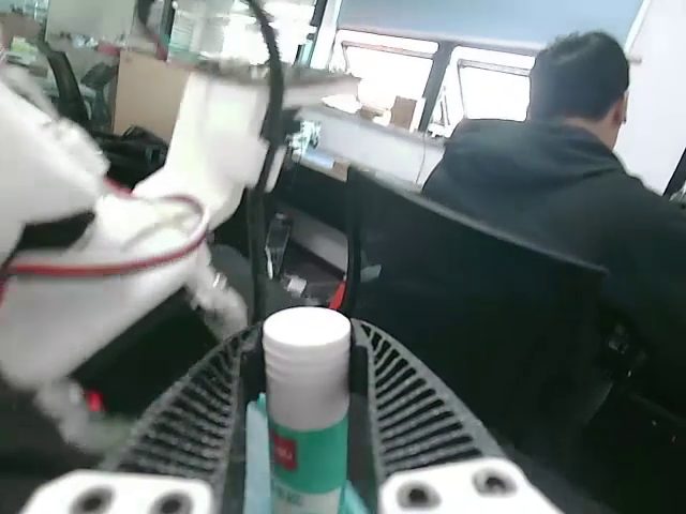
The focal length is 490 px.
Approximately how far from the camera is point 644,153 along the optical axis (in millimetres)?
1926

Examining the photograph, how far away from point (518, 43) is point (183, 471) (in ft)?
8.625

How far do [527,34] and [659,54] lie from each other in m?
0.602

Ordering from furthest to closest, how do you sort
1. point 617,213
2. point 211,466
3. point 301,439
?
point 617,213 > point 301,439 > point 211,466

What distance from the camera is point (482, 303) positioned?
684 millimetres

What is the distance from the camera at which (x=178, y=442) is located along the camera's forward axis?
85 mm

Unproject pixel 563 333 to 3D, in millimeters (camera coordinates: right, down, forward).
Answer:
(295, 108, 636)

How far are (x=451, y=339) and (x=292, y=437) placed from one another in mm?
627

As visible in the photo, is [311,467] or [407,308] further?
[407,308]

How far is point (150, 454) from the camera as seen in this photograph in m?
0.083

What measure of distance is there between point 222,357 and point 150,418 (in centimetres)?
2.3

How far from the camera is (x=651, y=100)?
6.273 ft

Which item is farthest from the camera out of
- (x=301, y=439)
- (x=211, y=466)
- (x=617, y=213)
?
(x=617, y=213)

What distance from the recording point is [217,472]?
0.262ft

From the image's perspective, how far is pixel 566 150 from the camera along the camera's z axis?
70.9 cm

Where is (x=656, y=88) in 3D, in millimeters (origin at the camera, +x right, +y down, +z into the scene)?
(1245, -632, 1897)

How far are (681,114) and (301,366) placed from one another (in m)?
2.236

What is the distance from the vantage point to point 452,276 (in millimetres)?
706

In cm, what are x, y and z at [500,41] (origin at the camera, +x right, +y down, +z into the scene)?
(79.8, -102.3, 239.1)

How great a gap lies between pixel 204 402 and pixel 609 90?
0.858 m

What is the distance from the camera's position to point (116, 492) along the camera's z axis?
71 millimetres

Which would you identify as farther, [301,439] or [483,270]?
[483,270]
